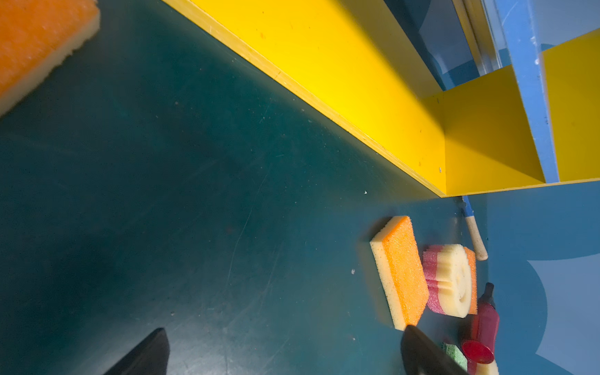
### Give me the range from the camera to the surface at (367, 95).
Approx. 28.4 cm.

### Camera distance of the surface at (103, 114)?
Approx. 11.5 cm.

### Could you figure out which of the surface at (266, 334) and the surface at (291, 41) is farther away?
The surface at (291, 41).

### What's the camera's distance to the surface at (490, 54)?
Approx. 45.2 cm.

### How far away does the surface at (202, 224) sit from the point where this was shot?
Approx. 14.2 cm.

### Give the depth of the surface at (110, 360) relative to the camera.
Approx. 10.1 cm.

